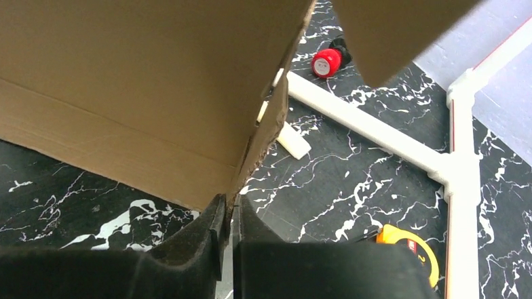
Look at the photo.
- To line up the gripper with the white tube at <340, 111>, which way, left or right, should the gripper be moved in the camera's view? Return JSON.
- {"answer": "right"}
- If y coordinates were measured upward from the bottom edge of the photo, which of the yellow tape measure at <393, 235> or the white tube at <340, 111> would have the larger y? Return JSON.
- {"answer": "the white tube"}
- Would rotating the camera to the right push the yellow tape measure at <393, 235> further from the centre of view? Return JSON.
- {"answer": "no"}
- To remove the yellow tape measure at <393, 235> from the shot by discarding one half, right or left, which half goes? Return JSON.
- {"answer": "right"}
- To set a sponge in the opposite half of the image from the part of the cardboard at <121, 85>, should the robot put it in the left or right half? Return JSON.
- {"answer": "right"}
